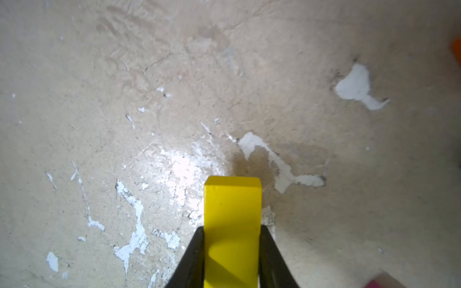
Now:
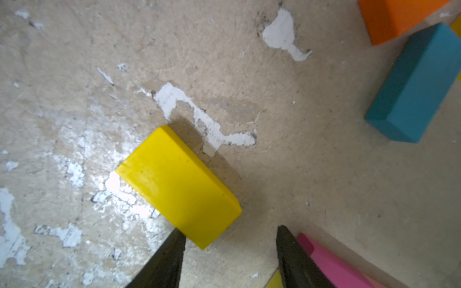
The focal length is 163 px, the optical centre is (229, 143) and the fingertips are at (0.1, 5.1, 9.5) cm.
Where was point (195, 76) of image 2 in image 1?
[271, 126]
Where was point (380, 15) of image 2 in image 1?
out of view
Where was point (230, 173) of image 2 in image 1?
[298, 210]
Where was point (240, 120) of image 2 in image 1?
[310, 163]
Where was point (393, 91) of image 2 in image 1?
out of view
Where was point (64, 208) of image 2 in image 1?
[170, 220]
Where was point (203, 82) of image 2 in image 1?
[278, 131]
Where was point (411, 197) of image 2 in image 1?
out of view
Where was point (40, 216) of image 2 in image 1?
[156, 223]
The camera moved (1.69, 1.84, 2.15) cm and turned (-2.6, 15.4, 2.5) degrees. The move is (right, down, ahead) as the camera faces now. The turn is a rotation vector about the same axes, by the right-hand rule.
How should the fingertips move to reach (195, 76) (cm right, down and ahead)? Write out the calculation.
In image 1: (271, 126)
Lens distortion: small
Corrected for the turn = (271, 126) rotated by (2.6, -15.4, -2.5) degrees = (225, 118)
Shift in y = 118 − 76 = 42 px
Pixels from centre = 118 − 143 = -25 px
Depth = (focal length × move down − pixels from centre × move ahead) / shift = (163 × 1.84 − (-25) × 2.15) / 42 = (299.92 − (-53.75)) / 42 = 353.67 / 42 = 8.4 cm
Right of the camera ≈ -1.8 cm
Down from the camera ≈ -3.2 cm
From the fingertips = (right, down, depth) − fingertips = (-1.8, -3.2, 8.4) − (0.1, 5.1, 9.5) = (-1.9, -8.3, -1.1) cm
Would the fingertips close on that exact spot? no
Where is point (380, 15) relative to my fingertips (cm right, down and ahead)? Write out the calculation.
In image 1: out of view, so can't triangulate
Depth by eye ≈ 9.1 cm
Right of the camera ≈ 8.5 cm
Down from the camera ≈ -6.7 cm
From the fingertips = (right, down, depth) − fingertips = (8.5, -6.7, 9.1) − (0.1, 5.1, 9.5) = (8.4, -11.8, -0.4) cm
Would the fingertips close on that exact spot? no
